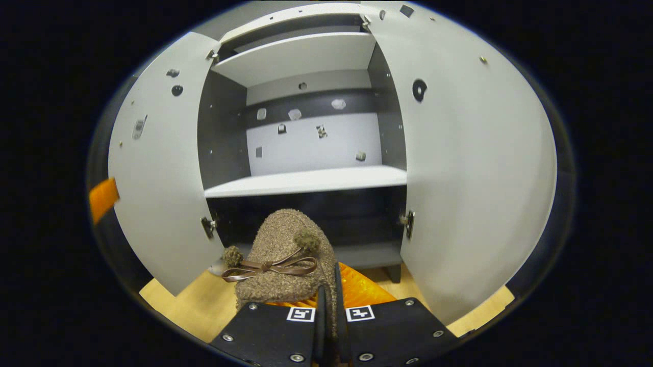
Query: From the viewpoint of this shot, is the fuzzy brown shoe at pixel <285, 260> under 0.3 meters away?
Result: Yes
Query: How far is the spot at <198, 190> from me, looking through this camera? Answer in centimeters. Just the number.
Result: 31.4
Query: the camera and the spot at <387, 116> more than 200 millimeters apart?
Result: Yes
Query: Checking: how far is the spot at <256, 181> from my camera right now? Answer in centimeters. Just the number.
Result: 42.1
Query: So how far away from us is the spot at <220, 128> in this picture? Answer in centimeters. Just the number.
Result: 39.8
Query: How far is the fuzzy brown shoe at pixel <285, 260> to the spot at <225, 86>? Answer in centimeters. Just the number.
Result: 61.1
